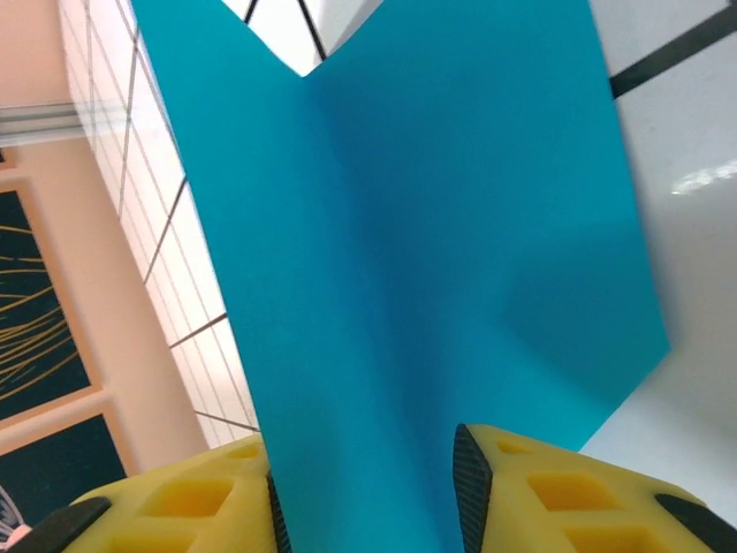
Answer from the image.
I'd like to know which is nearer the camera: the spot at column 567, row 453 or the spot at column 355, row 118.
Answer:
spot at column 567, row 453
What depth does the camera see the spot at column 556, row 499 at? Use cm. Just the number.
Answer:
7.0
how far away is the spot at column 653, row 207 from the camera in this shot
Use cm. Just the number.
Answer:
8.5
